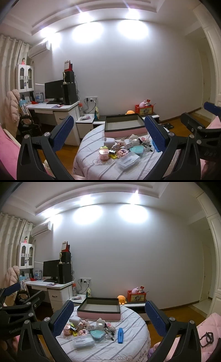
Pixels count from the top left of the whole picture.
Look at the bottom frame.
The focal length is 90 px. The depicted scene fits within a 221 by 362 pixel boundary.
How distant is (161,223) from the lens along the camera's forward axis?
143.7cm

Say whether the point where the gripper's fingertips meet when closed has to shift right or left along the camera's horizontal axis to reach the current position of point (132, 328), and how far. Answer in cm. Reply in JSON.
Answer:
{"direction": "right", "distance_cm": 12.9}

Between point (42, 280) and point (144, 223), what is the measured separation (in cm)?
272.5

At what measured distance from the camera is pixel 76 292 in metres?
1.641

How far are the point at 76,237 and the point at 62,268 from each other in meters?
0.756

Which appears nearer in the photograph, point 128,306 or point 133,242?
point 128,306

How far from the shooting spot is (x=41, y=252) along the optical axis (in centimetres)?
171.4

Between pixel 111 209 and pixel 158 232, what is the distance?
3.800 ft

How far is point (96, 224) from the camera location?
60.98 inches

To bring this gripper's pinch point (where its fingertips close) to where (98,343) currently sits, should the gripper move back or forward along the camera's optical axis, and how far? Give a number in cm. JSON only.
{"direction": "forward", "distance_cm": 15.9}

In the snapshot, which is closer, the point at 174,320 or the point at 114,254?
the point at 174,320

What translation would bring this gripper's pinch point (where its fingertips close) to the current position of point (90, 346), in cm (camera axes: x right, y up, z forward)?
(-7.7, -25.6, 13.3)

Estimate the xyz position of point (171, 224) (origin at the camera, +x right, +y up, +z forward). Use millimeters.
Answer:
(1603, 1324, 1406)

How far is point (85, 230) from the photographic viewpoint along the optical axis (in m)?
1.578

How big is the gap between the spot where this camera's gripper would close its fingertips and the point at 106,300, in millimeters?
605

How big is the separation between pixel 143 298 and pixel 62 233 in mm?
2239

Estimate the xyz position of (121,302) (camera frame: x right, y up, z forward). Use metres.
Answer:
(0.214, -0.428, 1.393)

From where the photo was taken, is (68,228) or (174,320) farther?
(68,228)

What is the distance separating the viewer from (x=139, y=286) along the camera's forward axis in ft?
5.392

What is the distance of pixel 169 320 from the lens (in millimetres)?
63

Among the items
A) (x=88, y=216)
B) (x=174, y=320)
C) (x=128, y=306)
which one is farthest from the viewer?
(x=88, y=216)

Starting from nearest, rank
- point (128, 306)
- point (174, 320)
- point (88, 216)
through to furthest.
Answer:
point (174, 320) < point (128, 306) < point (88, 216)

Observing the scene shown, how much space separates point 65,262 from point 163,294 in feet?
7.049

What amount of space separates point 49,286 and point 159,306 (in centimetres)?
229.5

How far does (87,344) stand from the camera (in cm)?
25.4

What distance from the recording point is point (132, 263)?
1.602m

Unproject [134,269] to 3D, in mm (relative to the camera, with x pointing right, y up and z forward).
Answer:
(498, 157, 1613)
